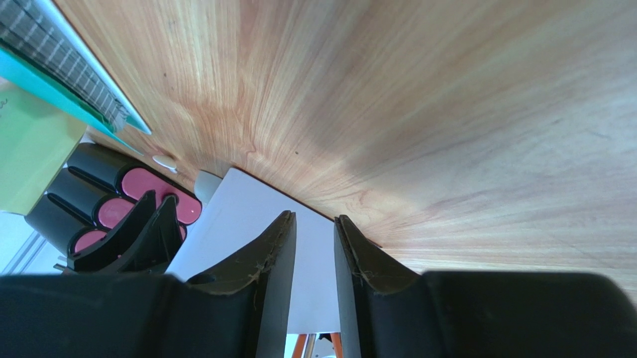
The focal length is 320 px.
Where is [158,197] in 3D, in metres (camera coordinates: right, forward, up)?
(-0.281, 0.574, -0.035)

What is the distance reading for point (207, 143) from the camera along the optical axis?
0.224m

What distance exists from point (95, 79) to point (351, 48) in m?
0.172

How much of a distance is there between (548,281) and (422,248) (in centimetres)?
19.4

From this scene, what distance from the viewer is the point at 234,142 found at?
0.191 meters

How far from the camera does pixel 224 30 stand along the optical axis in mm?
92

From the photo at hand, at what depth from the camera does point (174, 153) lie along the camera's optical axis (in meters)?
0.325

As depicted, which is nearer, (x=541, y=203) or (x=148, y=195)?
(x=541, y=203)

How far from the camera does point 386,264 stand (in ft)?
0.272

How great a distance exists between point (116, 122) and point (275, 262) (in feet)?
0.642

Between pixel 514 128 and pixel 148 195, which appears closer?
pixel 514 128

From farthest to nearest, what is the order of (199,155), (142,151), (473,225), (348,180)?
(142,151) → (199,155) → (348,180) → (473,225)

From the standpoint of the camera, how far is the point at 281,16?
7.7 centimetres

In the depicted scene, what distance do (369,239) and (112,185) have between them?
0.456 m

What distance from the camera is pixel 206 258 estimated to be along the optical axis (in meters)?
0.228

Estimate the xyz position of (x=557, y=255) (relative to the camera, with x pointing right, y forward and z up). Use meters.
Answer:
(0.098, 0.128, -0.031)

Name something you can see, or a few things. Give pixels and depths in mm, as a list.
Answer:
- tray wall [247, 209]: 243 mm

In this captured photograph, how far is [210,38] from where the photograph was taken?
3.91 inches
